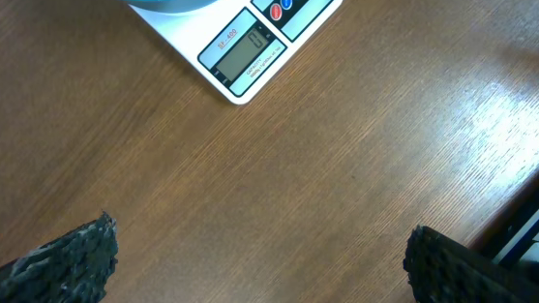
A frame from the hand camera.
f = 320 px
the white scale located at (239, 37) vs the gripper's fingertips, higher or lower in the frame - Higher.
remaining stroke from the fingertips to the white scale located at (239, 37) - 233 mm.
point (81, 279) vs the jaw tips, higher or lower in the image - Lower.
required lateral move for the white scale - Left.
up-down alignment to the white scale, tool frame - 20 mm up.
